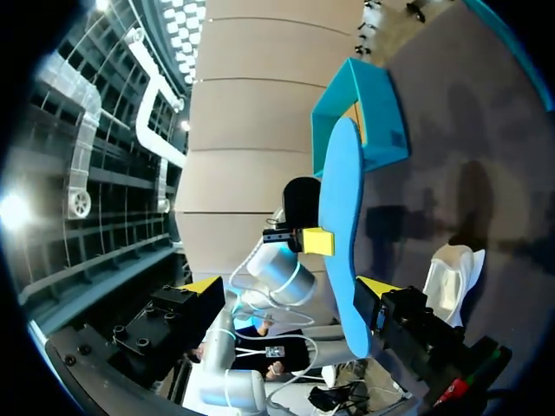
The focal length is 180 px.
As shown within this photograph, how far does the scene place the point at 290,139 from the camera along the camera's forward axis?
73.16 inches

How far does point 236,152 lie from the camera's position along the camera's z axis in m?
1.795

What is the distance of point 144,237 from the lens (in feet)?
15.193

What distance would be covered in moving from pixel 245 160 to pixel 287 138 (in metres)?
0.508

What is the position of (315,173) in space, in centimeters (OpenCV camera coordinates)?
(10.0, -15.5, 70.2)

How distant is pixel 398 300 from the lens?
0.219ft

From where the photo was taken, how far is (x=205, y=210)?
1516 mm

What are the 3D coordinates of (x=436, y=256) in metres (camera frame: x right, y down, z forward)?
(0.224, 0.066, 0.207)

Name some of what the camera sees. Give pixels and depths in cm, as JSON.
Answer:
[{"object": "insole", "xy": [340, 217], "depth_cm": 15.3}]

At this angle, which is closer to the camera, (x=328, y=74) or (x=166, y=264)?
(x=328, y=74)

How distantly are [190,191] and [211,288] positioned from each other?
1.710 metres

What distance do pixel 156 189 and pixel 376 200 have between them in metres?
6.466

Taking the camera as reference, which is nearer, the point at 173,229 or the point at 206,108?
the point at 206,108

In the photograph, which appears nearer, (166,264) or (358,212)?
(358,212)

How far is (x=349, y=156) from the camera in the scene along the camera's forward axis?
0.474 ft

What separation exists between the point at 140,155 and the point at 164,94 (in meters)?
1.991

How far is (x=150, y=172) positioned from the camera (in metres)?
4.583

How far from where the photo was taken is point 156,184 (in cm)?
484.6
